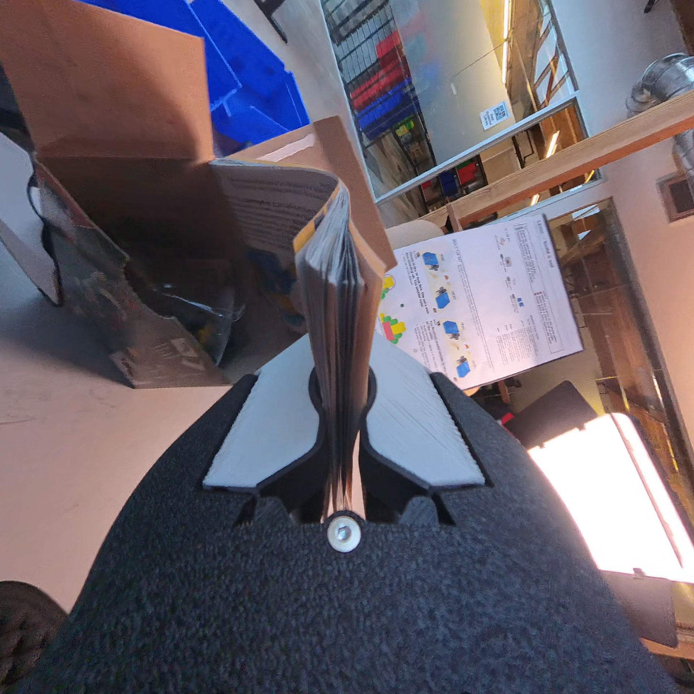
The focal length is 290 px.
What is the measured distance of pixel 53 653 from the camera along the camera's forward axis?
0.04 m

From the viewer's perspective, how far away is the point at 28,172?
0.18m

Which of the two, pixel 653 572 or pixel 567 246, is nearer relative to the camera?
pixel 653 572

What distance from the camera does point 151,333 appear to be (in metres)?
0.23

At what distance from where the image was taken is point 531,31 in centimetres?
326.4

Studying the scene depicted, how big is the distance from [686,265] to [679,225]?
1.282ft

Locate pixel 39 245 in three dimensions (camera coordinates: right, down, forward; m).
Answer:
(-0.191, -0.063, 0.181)

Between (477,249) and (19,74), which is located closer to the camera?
(19,74)

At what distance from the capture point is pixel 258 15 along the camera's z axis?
2482 mm

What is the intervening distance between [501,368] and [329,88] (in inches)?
182.18

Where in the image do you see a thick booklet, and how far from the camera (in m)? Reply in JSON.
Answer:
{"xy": [334, 300], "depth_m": 0.066}

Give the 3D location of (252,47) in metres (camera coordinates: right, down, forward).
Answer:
(-0.216, -0.687, 0.668)

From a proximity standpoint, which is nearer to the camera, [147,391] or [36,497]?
[36,497]

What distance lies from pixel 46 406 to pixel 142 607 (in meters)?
0.36

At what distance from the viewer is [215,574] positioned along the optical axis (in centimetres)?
4.7

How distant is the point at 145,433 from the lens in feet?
1.17

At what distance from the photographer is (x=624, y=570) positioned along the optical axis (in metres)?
0.42

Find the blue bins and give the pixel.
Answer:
(244,75)

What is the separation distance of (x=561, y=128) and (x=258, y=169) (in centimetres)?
516.1
